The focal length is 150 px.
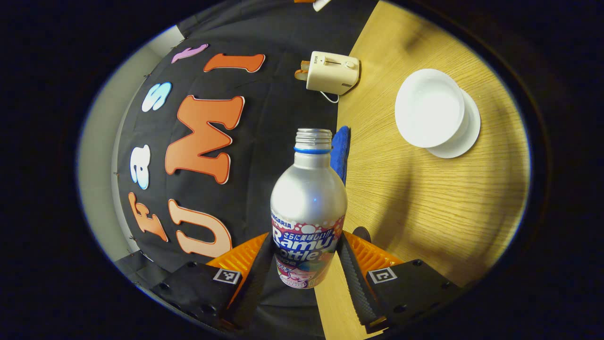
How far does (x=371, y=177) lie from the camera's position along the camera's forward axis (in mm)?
267

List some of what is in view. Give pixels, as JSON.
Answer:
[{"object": "silver water bottle", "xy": [309, 208]}, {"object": "white teacup", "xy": [428, 107]}]

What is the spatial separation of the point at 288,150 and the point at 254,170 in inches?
5.78

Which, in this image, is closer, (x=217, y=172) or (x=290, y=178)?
(x=290, y=178)

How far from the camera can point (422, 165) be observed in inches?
5.47

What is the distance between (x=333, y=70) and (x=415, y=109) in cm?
36.5

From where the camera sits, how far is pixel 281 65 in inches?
18.79

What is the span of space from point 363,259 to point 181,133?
2.267ft

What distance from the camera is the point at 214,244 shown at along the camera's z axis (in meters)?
0.45

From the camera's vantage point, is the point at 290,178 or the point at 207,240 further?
the point at 207,240

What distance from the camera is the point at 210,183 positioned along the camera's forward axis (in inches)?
18.54

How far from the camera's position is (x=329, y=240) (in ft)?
0.32

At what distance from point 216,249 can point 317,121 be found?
71.3 cm

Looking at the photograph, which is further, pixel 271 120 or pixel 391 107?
pixel 271 120

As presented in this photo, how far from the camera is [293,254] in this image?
0.327 ft

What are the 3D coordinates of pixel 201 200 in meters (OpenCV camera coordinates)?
(-0.370, 0.115, 0.457)

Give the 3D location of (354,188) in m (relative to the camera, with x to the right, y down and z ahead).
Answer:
(0.122, 0.041, 0.336)

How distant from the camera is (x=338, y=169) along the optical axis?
0.41m
